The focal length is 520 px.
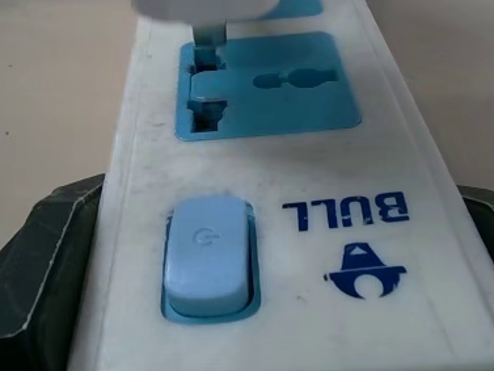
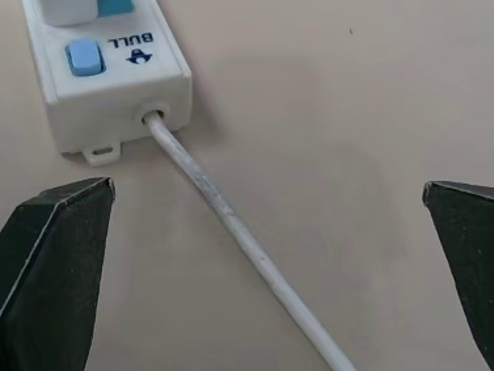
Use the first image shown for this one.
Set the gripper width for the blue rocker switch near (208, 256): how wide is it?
1 cm
